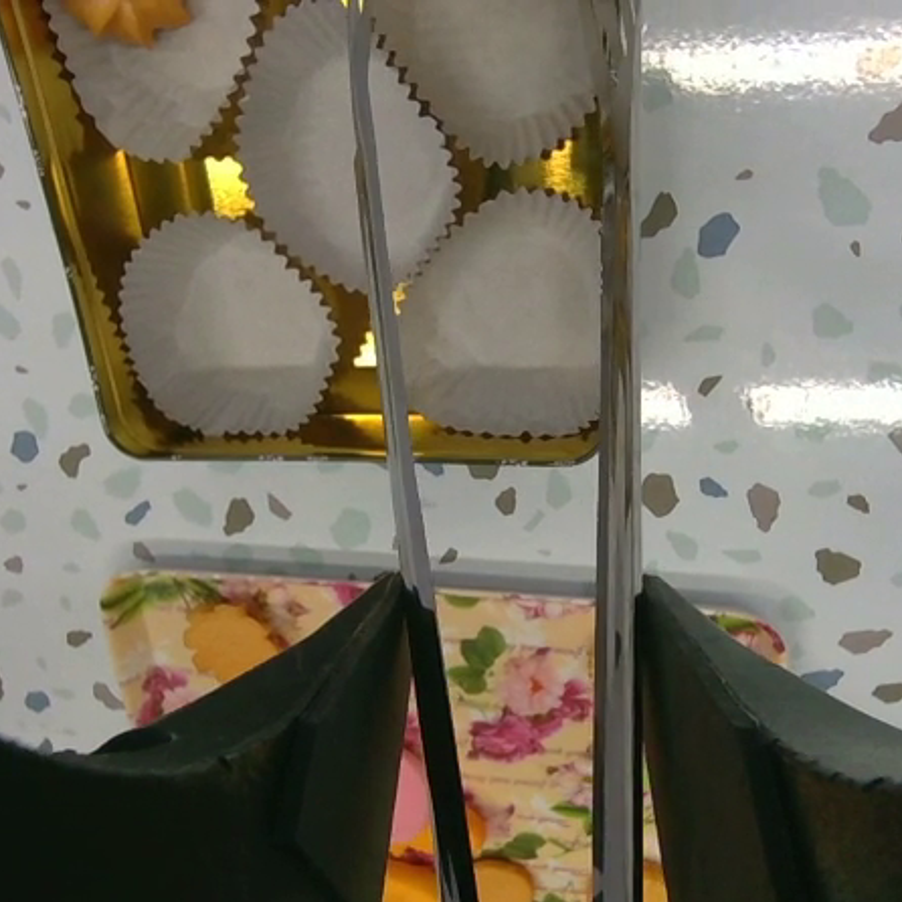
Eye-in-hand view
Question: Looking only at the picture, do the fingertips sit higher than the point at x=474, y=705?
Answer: Yes

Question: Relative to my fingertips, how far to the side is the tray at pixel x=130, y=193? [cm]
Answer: Left: 12.8 cm

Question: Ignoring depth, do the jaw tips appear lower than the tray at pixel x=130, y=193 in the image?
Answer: Yes

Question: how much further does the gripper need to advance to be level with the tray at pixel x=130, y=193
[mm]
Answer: About 157 mm

